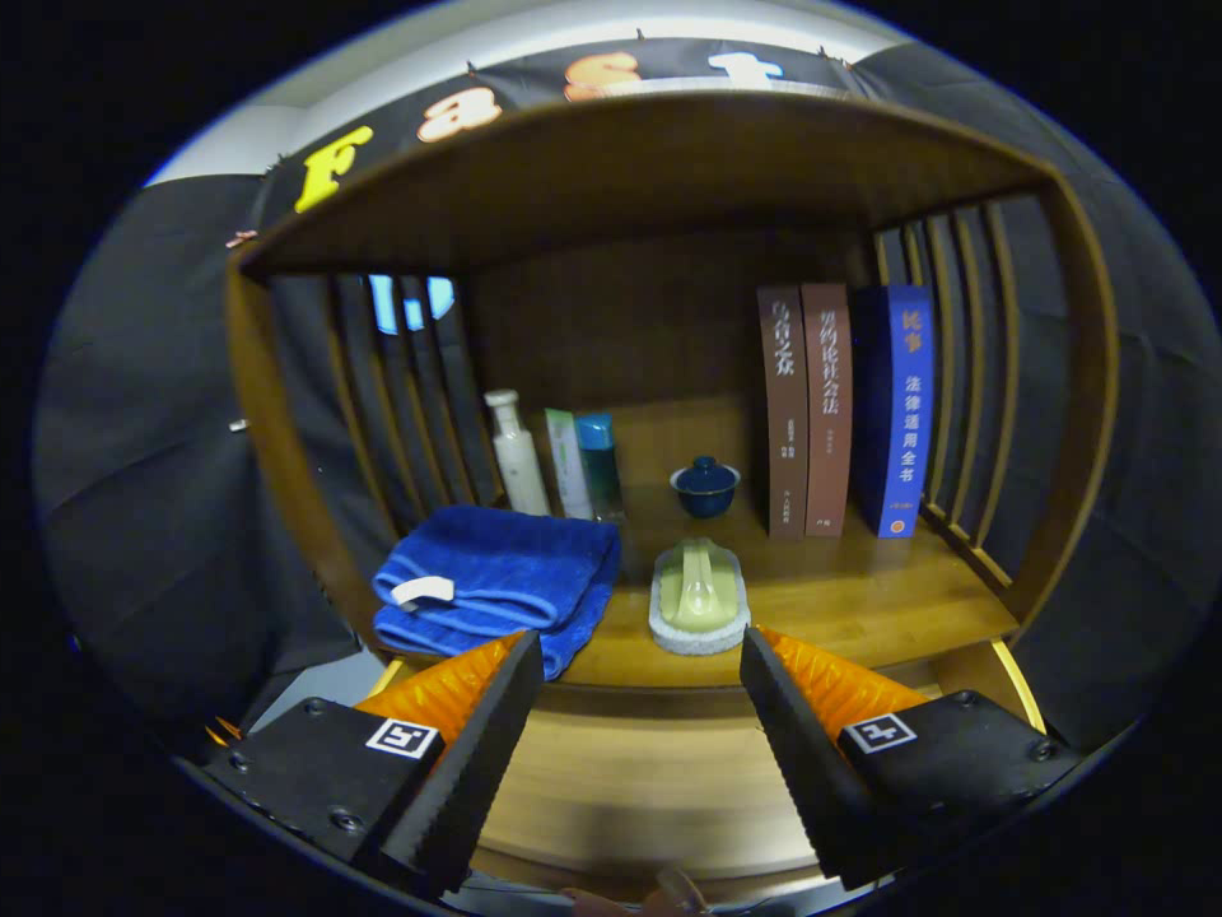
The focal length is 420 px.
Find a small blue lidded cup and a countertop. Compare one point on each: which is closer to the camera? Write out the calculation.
Small blue lidded cup: at (705, 487), depth: about 41.9 cm
Countertop: at (835, 613), depth: about 27.6 cm
Depths: 27.6 < 41.9
Closer to the camera: countertop
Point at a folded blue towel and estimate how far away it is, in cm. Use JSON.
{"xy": [498, 580], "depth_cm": 28.1}
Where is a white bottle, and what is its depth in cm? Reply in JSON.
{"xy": [516, 451], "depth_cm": 43.1}
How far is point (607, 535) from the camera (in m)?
0.347
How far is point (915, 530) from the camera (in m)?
0.351
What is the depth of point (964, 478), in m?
0.294
